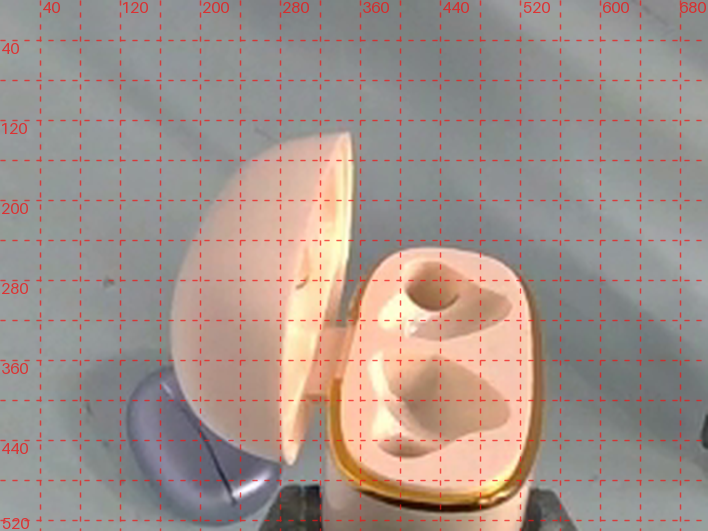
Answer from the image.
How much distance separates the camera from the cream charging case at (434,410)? The cream charging case at (434,410) has a depth from the camera of 11cm.
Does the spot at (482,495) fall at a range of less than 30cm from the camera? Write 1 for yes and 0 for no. 1
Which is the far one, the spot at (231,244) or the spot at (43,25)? Between the spot at (231,244) and the spot at (43,25), the more distant from the lens is the spot at (43,25).
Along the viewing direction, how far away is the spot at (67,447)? The distance between the camera and the spot at (67,447) comes out to 43cm.
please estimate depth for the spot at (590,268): The spot at (590,268) sits 52cm from the camera.
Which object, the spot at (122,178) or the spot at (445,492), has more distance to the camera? Of the two, the spot at (122,178) and the spot at (445,492), the farther is the spot at (122,178).
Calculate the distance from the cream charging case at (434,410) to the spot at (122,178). Going straight from the cream charging case at (434,410) to the spot at (122,178) covers 40cm.
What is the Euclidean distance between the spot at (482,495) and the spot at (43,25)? The straight-line distance between the spot at (482,495) and the spot at (43,25) is 47cm.
